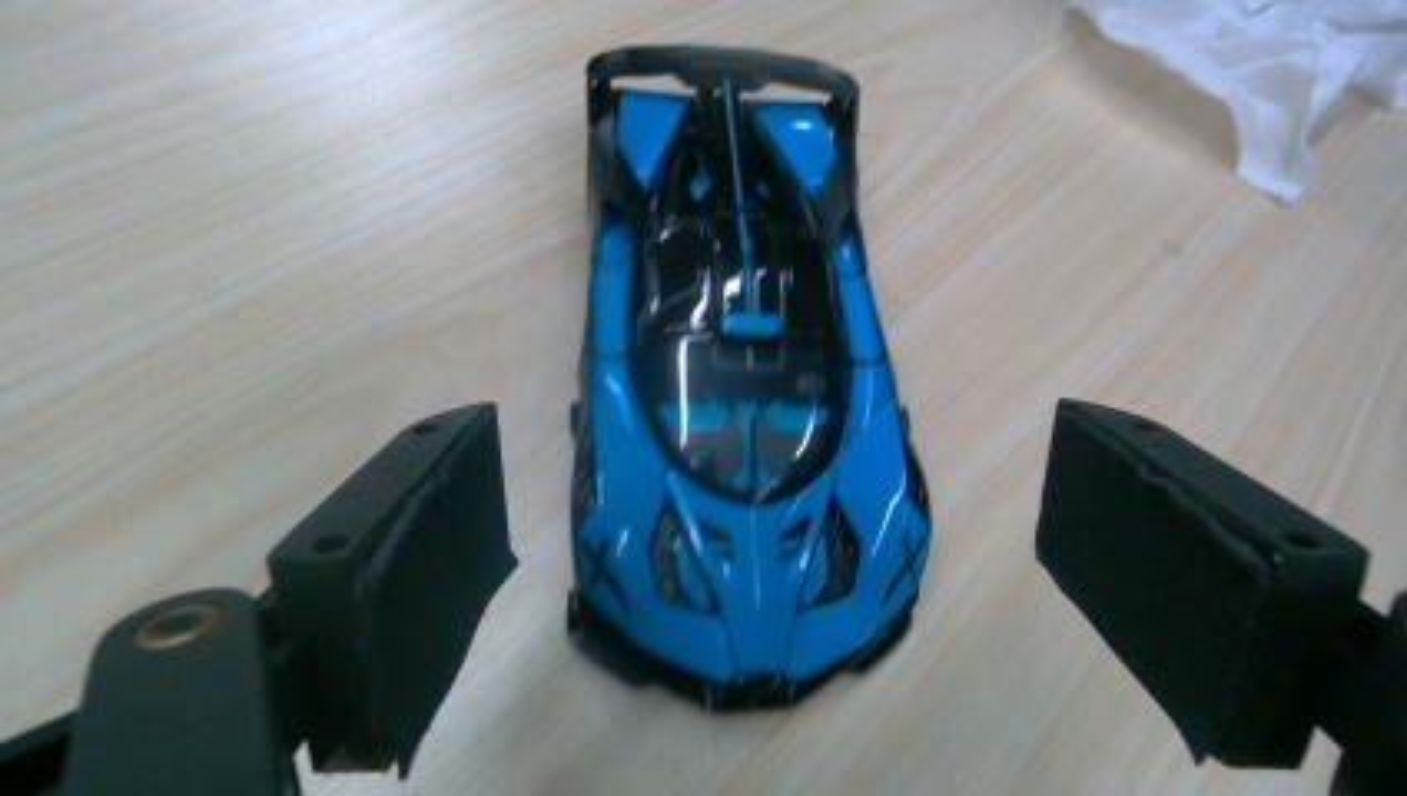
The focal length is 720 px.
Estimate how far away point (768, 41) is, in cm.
24.2
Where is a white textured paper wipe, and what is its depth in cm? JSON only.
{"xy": [1272, 54], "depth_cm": 23.9}
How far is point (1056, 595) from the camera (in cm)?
15.5
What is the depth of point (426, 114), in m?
0.20
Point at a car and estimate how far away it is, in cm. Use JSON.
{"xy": [754, 525], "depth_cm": 13.0}
